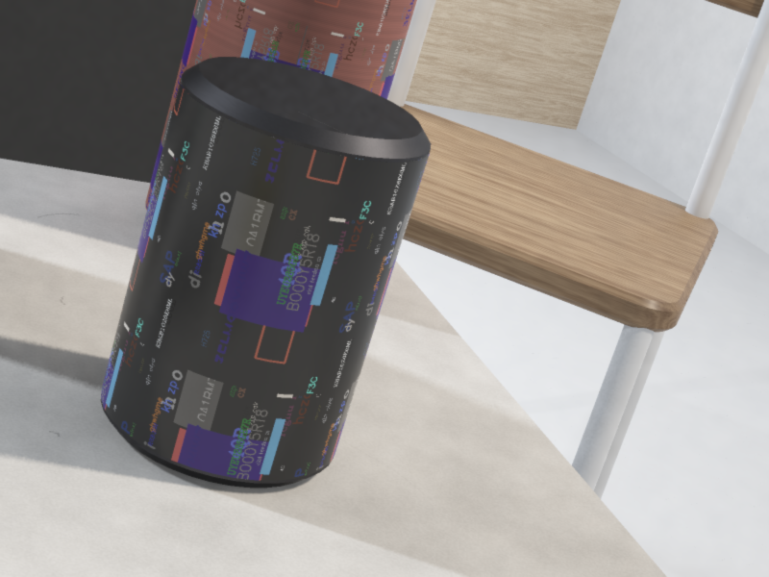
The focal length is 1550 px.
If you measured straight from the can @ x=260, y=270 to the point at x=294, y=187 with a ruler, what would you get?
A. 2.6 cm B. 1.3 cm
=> A
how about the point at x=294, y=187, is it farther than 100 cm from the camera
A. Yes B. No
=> B
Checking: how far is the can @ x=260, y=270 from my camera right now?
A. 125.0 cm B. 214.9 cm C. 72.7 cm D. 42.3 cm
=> D
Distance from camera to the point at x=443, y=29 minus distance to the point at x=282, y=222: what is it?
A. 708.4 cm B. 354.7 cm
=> B
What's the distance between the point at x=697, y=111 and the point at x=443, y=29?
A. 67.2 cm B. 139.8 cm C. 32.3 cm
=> A
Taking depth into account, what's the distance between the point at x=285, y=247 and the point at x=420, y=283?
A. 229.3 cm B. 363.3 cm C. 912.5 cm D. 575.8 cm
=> A
